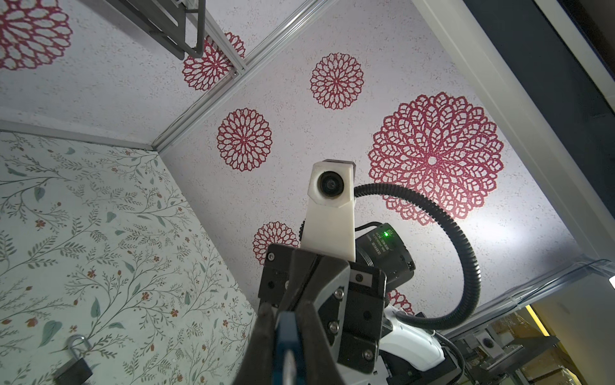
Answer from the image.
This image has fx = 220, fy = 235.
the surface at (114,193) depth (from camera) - 530 mm
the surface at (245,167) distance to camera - 776 mm
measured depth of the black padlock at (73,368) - 303 mm
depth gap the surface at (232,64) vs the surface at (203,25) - 237 mm
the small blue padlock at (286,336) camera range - 72 mm
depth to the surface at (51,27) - 366 mm
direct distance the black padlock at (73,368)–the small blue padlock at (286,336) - 427 mm
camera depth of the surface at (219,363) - 516 mm
